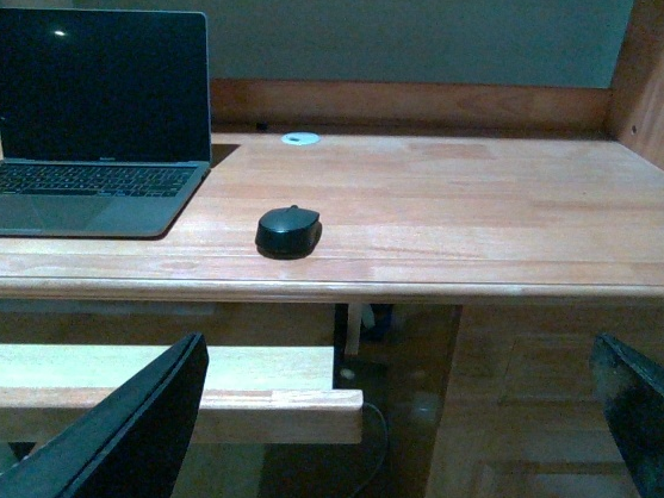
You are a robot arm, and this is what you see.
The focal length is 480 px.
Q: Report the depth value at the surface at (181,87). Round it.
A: 65 cm
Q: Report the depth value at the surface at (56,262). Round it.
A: 45 cm
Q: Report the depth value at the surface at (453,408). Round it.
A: 52 cm
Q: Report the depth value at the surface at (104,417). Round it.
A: 7 cm
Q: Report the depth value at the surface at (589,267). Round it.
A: 45 cm
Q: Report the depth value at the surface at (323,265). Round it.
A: 46 cm
